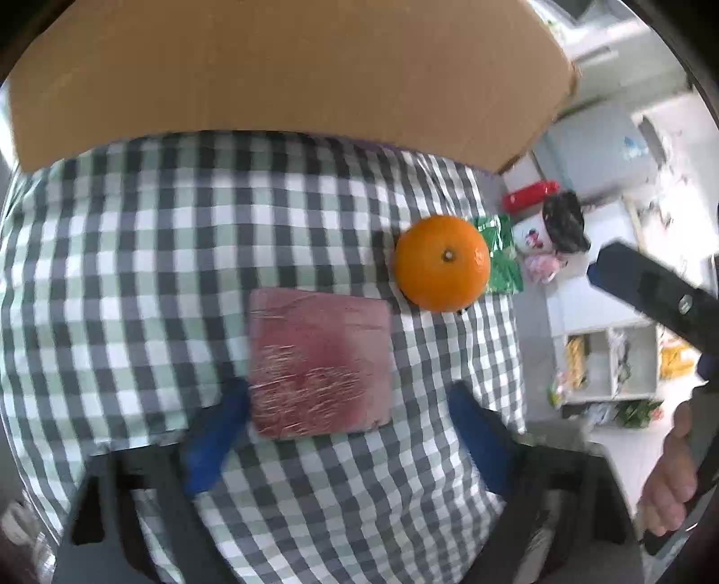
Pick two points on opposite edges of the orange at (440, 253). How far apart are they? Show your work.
Physical size ~ 6.2 cm
Edge pixels: (440, 214), (442, 312)
Apparent size = sqrt((442 - 440)**2 + (312 - 214)**2) = 98 px
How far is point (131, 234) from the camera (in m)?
0.111
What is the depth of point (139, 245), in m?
0.114
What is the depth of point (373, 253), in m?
0.189
